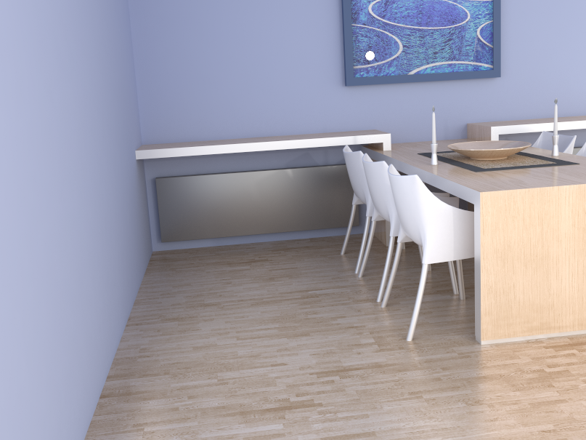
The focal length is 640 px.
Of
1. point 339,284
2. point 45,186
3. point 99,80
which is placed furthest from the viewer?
point 339,284

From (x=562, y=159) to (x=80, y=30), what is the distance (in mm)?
2698

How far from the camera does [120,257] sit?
11.5 ft

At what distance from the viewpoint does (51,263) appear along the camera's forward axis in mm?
2111

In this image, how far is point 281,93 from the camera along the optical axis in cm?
497

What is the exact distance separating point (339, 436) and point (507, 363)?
918mm

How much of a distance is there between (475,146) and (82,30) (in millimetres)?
2479

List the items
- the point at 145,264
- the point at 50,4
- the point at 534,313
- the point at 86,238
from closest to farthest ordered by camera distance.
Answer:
the point at 50,4 < the point at 86,238 < the point at 534,313 < the point at 145,264

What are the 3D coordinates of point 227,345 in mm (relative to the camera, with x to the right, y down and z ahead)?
(-319, 612, 3166)

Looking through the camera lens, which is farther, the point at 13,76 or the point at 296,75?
the point at 296,75

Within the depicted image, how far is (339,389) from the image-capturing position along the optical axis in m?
2.66

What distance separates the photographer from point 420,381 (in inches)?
106

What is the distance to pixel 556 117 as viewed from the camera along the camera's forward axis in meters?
3.84

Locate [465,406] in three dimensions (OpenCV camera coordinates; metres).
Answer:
(0.65, 0.71, 2.46)

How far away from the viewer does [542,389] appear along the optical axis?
2.56 meters

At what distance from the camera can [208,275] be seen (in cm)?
436

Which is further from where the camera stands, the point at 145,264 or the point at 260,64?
the point at 260,64

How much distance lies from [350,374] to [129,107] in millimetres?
2502

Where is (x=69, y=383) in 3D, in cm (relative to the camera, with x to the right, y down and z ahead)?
(-77, 56, 224)

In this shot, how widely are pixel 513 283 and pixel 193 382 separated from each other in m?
1.50

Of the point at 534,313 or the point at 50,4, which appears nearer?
the point at 50,4

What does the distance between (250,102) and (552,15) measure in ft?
8.30

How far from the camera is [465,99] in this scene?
203 inches
